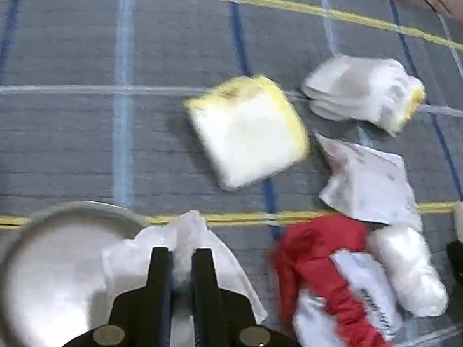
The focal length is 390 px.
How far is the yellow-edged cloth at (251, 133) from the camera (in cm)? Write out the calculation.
Actual size: about 7.6 cm
Opposite edges: (226, 80), (272, 175)
Size in the image = sqrt((272 - 226)^2 + (175 - 80)^2) = 106 px
Depth = focal length * actual size / size in the image = 390 * 7.6 / 106 = 28.0 cm
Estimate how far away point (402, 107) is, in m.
0.290
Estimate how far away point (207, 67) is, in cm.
32.5
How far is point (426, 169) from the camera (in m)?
0.312
